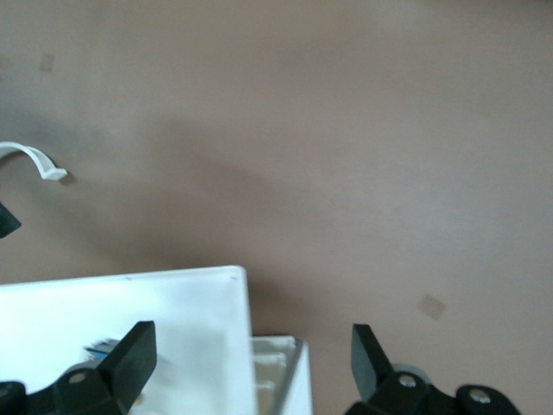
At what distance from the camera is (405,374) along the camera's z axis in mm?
106

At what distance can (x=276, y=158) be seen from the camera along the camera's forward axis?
1.568 feet

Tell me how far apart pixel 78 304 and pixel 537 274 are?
508 millimetres

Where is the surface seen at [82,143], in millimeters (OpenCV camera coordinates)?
(-316, -106, 535)

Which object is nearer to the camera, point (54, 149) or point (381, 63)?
point (381, 63)

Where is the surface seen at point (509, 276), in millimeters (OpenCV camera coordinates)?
(291, 85, 417)

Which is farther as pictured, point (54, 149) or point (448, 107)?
point (54, 149)

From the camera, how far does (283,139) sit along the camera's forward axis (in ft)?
1.568

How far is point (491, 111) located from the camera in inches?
17.07

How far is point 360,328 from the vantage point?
13.9 centimetres

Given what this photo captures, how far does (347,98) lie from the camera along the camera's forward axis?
46.6cm

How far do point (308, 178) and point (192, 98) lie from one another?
216mm

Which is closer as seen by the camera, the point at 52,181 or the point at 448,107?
the point at 448,107

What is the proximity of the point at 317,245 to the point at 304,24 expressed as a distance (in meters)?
0.321

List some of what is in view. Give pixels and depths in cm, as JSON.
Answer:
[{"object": "white curved strip", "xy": [43, 162], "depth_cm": 53.2}]

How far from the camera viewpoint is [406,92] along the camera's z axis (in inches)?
17.86

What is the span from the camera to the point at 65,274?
0.524 metres

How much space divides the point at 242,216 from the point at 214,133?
0.131m
